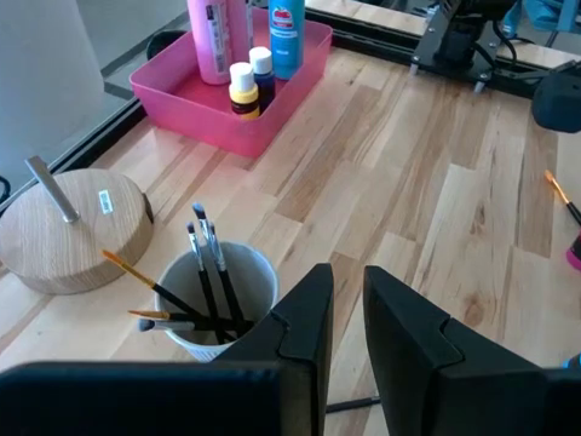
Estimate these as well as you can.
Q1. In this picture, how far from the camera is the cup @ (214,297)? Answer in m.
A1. About 0.303 meters.

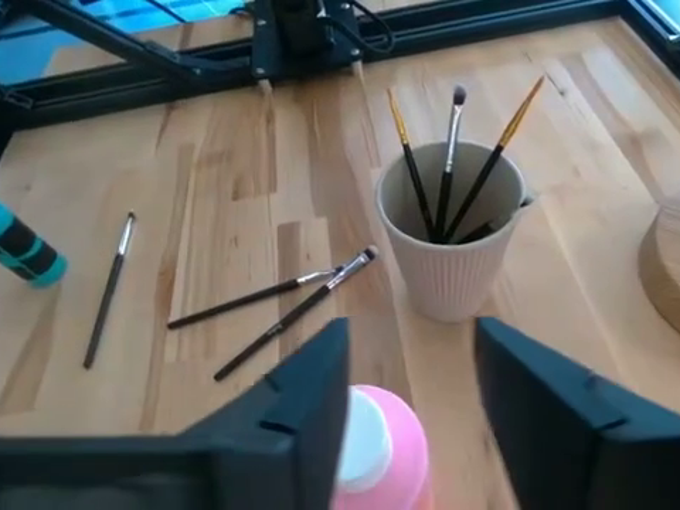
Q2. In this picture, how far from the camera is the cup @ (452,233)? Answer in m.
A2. About 0.293 meters.

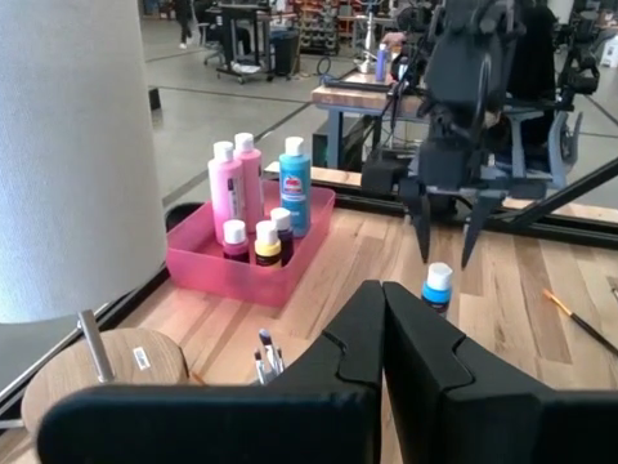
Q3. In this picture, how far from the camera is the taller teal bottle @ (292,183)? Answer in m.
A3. About 0.663 meters.

